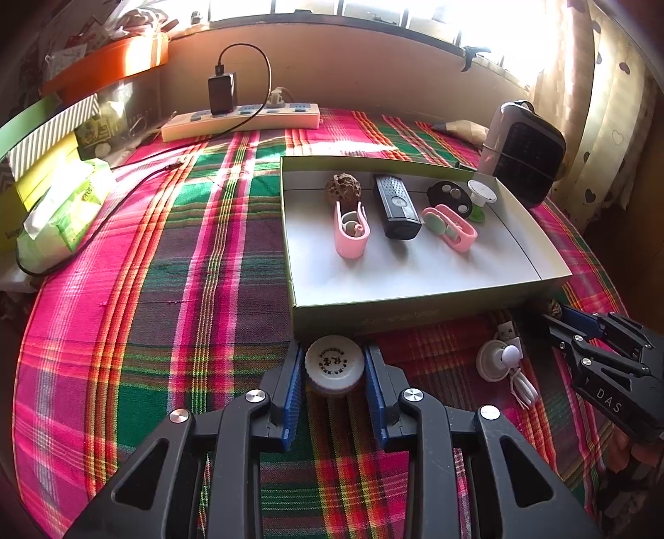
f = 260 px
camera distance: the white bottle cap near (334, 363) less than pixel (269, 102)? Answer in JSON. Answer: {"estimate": true}
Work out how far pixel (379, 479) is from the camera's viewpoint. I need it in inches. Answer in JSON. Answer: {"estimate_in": 3.8}
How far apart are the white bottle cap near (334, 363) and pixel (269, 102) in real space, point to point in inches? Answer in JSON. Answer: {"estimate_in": 15.9}
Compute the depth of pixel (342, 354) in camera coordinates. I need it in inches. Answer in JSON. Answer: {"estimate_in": 4.4}
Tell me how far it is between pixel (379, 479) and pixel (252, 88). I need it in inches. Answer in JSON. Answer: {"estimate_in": 24.7}
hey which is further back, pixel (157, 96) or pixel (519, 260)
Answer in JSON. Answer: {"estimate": "pixel (157, 96)"}
